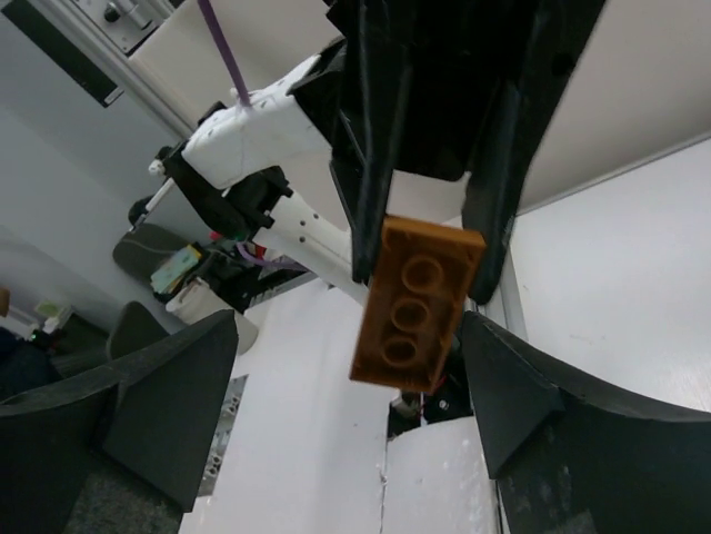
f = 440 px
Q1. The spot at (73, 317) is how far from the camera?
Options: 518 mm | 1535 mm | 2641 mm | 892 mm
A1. 2641 mm

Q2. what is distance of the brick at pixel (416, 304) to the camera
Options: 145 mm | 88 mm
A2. 145 mm

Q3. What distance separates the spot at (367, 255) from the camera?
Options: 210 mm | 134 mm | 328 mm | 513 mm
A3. 134 mm

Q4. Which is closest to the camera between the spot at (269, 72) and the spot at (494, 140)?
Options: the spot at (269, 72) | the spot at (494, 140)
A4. the spot at (494, 140)

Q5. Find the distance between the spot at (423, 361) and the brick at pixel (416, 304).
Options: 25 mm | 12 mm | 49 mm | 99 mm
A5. 25 mm

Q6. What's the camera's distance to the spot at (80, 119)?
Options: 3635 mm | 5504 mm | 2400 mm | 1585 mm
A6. 2400 mm

